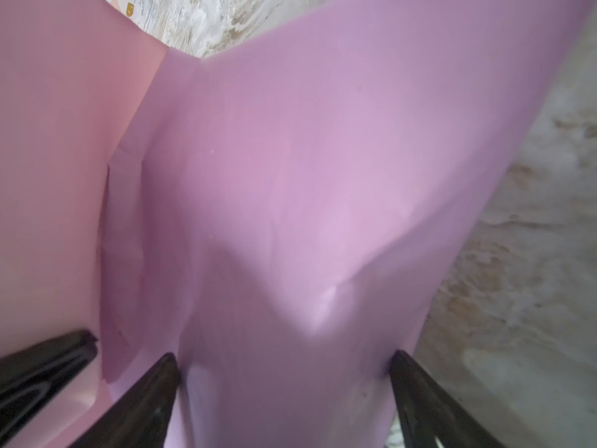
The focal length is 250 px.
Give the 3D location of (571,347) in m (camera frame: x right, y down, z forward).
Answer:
(0.081, 0.034, 0.080)

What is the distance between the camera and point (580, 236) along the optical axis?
80 millimetres

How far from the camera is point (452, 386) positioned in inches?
3.88

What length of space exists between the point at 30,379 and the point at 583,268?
0.161 m

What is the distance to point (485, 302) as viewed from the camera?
93mm

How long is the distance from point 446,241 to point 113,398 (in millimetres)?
188

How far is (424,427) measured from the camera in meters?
0.081

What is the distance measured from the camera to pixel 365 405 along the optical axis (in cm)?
10.2

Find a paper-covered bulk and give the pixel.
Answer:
[281, 174]

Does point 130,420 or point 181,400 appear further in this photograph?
point 181,400

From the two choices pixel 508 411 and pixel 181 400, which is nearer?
pixel 508 411

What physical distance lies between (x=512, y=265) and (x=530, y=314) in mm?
15

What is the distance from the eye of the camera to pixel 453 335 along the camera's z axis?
9.9cm

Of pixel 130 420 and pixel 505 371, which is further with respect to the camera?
pixel 505 371

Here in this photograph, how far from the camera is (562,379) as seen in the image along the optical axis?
80 millimetres

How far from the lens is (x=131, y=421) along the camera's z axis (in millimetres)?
64

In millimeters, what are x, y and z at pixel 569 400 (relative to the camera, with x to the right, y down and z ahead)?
(80, 49, 79)
